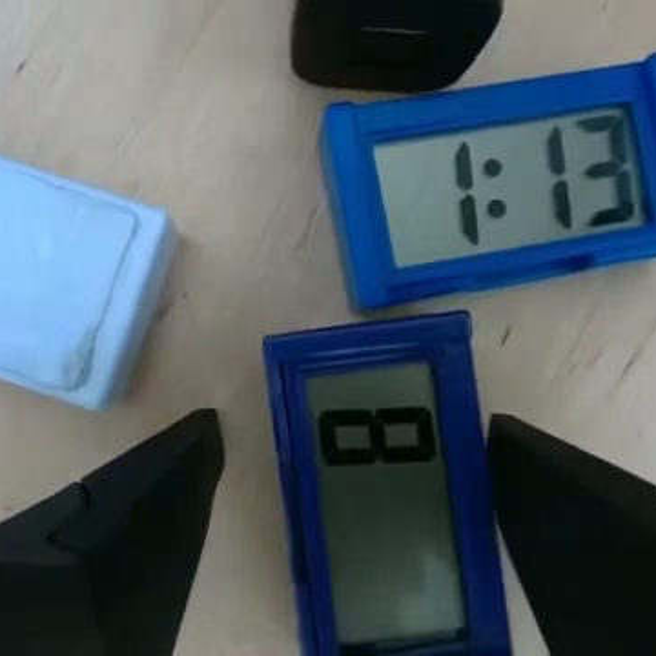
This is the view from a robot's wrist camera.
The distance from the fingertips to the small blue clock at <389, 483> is 2 cm.
